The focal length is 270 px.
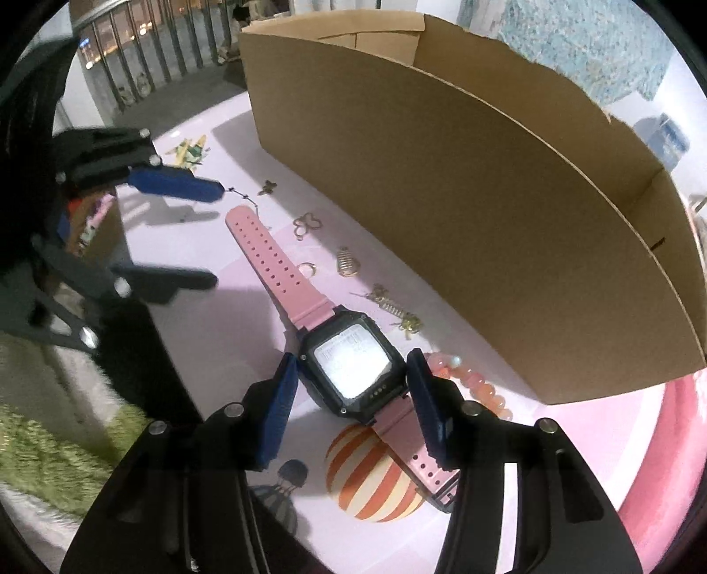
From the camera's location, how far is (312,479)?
0.395 feet

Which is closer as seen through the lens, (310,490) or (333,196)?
(310,490)

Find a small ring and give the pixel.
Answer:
(307, 267)

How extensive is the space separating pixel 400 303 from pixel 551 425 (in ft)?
0.366

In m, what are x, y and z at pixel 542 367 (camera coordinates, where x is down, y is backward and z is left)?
(0.042, -0.119, -0.107)

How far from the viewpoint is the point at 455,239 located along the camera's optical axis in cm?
11.9

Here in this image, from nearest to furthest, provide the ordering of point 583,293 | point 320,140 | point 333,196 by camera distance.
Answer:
point 583,293 < point 320,140 < point 333,196

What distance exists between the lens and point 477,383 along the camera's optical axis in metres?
0.142

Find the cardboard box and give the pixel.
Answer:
(486,186)

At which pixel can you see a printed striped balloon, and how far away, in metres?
(371,477), 0.121 metres

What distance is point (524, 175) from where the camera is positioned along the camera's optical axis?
67 millimetres

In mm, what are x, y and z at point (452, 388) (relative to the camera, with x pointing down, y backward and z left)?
(35, -90, -37)

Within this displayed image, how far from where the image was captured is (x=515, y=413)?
0.441 feet

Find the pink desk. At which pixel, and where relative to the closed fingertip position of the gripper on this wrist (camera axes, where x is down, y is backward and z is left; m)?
(199, 247), offset (-0.068, -0.046, 0.112)

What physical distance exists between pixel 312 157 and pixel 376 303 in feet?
0.347

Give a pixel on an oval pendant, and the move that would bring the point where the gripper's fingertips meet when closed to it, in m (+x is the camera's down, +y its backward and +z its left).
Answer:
(348, 263), offset (-0.054, -0.043, 0.002)

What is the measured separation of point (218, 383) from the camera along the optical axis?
0.459 feet

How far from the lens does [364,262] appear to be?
0.173m

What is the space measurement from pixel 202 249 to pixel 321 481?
17.1cm

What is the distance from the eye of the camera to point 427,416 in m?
0.085

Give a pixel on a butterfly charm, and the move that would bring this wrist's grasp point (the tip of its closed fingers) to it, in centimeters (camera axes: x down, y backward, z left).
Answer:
[267, 186], offset (-12.0, -6.9, 6.7)

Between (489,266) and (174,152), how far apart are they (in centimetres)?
31.2

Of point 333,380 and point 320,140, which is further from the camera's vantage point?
point 320,140
